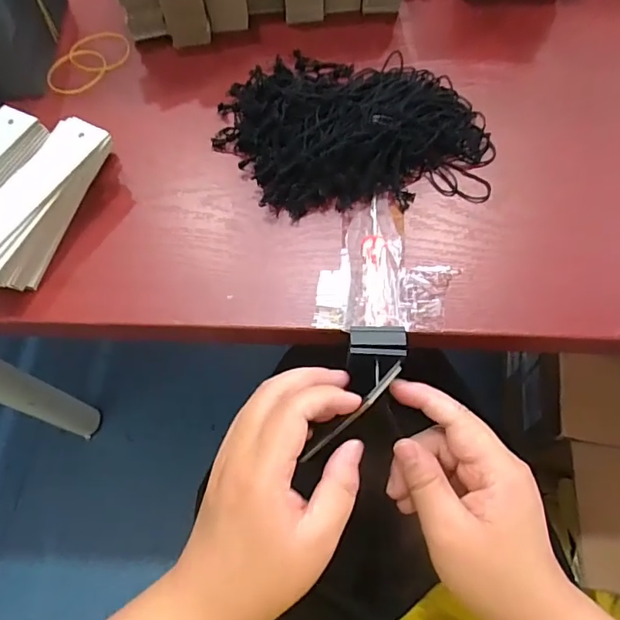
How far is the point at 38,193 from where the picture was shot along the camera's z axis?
310 mm

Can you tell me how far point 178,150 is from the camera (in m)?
0.371

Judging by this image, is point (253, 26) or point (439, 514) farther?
point (253, 26)

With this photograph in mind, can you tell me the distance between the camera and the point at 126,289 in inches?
12.58

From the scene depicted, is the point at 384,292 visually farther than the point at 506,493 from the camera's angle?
Yes

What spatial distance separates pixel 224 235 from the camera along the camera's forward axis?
33.9 centimetres

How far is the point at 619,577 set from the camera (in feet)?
2.687

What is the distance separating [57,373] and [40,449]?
0.174 meters

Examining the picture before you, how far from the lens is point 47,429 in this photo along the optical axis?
1.056 m

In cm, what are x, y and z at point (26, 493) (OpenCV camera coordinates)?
(-58.5, 38.0, 101.9)

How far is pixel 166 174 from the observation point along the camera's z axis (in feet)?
1.189

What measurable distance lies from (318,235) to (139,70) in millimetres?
230

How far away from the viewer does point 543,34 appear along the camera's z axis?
0.417m

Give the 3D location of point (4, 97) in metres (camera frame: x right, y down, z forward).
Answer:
(-0.240, -0.167, 0.387)

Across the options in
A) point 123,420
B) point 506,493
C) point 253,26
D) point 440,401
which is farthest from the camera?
point 123,420

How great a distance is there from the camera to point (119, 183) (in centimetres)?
35.8

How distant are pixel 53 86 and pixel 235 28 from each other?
0.161 m

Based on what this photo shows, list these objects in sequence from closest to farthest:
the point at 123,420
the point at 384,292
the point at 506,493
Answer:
the point at 506,493, the point at 384,292, the point at 123,420

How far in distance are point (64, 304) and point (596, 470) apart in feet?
2.945

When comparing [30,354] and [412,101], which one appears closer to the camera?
[412,101]

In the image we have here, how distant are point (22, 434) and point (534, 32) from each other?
1.139m

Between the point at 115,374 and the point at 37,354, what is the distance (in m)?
0.187

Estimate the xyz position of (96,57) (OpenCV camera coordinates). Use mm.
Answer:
(-183, -217, 424)
